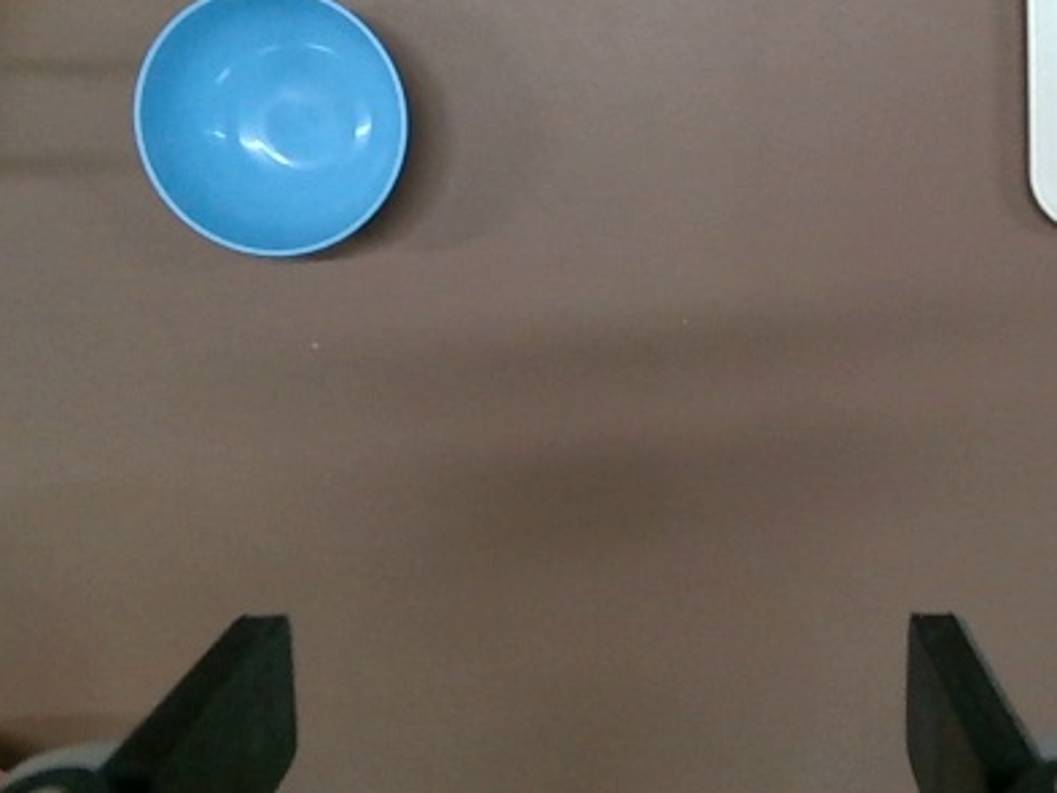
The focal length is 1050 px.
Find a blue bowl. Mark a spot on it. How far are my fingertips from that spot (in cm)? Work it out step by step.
Where the fingertips would meet: pixel (604, 637), depth ≈ 16.4 cm
Blue bowl: pixel (270, 119), depth ≈ 55.1 cm
Ahead = object depth - fingertip depth = 55.1 - 16.4 = 38.7 cm
Right of the fingertips ≈ -20.2 cm
Down from the fingertips ≈ -12.8 cm
Distance = √(ahead² + right² + down²) = √(38.7² + (-20.2)² + (-12.8)²) = 45.5 cm
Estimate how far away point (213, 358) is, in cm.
57.7
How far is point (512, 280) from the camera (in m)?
0.576
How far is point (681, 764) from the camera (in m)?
0.612
